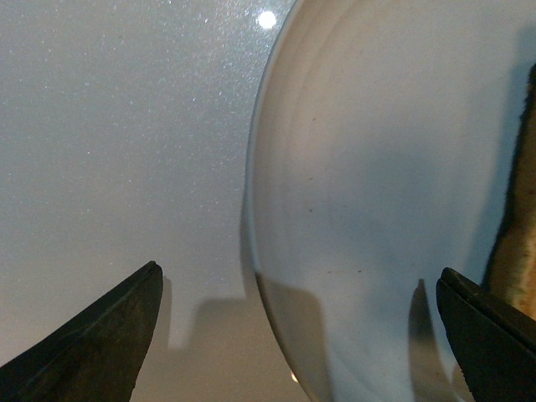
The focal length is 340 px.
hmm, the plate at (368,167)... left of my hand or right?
Right.
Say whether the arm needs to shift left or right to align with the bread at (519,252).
Right.
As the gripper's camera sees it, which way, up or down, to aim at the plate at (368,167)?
Up.
